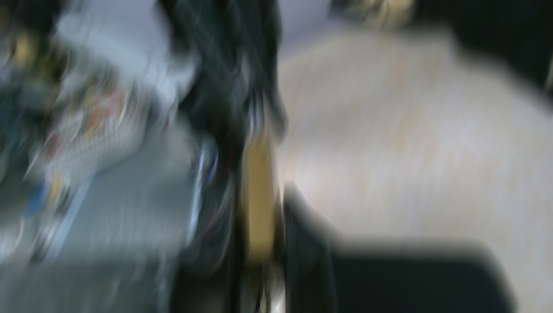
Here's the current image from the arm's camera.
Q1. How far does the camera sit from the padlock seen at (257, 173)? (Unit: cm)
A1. 10.8

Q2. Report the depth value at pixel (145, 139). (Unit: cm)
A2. 70.8

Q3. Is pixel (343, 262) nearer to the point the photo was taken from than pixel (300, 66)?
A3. Yes.

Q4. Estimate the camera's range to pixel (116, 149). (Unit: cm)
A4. 70.3

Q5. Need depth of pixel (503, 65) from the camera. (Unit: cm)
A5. 37.6

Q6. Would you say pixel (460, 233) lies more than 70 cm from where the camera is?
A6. No.

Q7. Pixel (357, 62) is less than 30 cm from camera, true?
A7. No.

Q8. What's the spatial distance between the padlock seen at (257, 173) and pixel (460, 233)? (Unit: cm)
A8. 28.2

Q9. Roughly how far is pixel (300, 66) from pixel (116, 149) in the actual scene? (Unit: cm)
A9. 49.7

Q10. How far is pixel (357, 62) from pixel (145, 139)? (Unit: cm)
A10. 53.2

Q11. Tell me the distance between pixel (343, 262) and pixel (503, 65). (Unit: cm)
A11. 47.3

